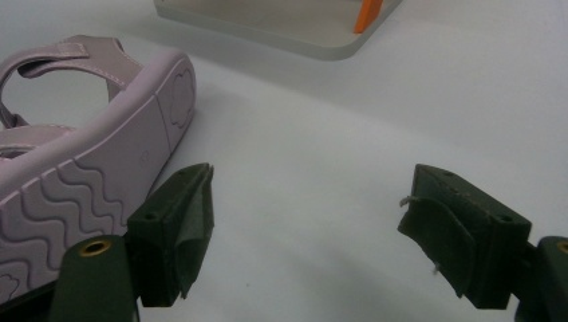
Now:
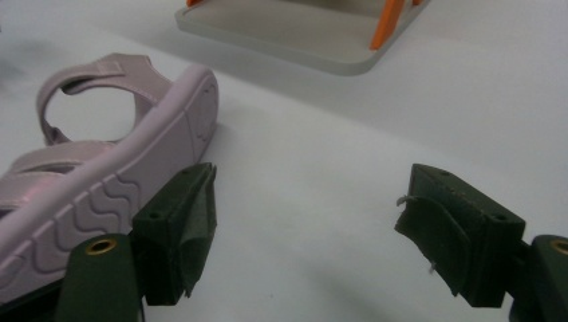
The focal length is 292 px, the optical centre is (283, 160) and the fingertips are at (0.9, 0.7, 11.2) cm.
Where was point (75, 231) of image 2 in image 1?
[24, 220]
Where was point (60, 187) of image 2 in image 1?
[5, 172]
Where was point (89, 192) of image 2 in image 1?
[40, 178]
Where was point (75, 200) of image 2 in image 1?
[23, 186]
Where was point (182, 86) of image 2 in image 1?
[153, 69]
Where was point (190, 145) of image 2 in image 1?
[164, 132]
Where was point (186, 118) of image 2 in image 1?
[157, 103]
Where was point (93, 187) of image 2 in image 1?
[45, 172]
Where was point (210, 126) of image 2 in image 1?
[187, 113]
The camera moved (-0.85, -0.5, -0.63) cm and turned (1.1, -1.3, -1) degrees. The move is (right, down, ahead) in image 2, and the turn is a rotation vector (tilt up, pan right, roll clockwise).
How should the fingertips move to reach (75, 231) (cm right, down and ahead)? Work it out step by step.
Match in image 1: (24, 220)
Lens distortion: small
Without the rotation = (24, 220) rotated by (-1.1, 1.3, 1) degrees = (34, 220)
Parallax in x = 34 − 75 = -41 px
Pixels from centre = 34 − 283 = -249 px
Depth = (focal length × move right − pixels from centre × move ahead) ÷ parallax = (292 × (-0.85) − (-249) × (-0.63)) ÷ (-41) = (-248.2 − 156.87) ÷ (-41) = -405.07 ÷ (-41) = 9.9 cm
Right of the camera = (x − centre x) × depth ÷ focal length = (75 − 283) × 9.9 ÷ 292 = -7.1 cm
Down from the camera = (y − centre y) × depth ÷ focal length = (231 − 160) × 9.9 ÷ 292 = 2.4 cm
From the fingertips = (right, down, depth) − fingertips = (-7.1, 2.4, 9.9) − (0.9, 0.7, 11.2) = (-8.0, 1.7, -1.3) cm
Is that point where the fingertips would close? no
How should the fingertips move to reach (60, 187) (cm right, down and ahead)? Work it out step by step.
Match in image 1: (5, 172)
Lens distortion: small
Without the rotation = (5, 172) rotated by (-1.1, 1.3, 1) degrees = (17, 173)
Parallax in x = 17 − 60 = -43 px
Pixels from centre = 17 − 283 = -266 px
Depth = (focal length × move right − pixels from centre × move ahead) ÷ parallax = (292 × (-0.85) − (-266) × (-0.63)) ÷ (-43) = (-248.2 − 167.58) ÷ (-43) = -415.78 ÷ (-43) = 9.7 cm
Right of the camera = (x − centre x) × depth ÷ focal length = (60 − 283) × 9.7 ÷ 292 = -7.4 cm
Down from the camera = (y − centre y) × depth ÷ focal length = (187 − 160) × 9.7 ÷ 292 = 0.9 cm
From the fingertips = (right, down, depth) − fingertips = (-7.4, 0.9, 9.7) − (0.9, 0.7, 11.2) = (-8.3, 0.2, -1.5) cm
Is that point where the fingertips would close? no
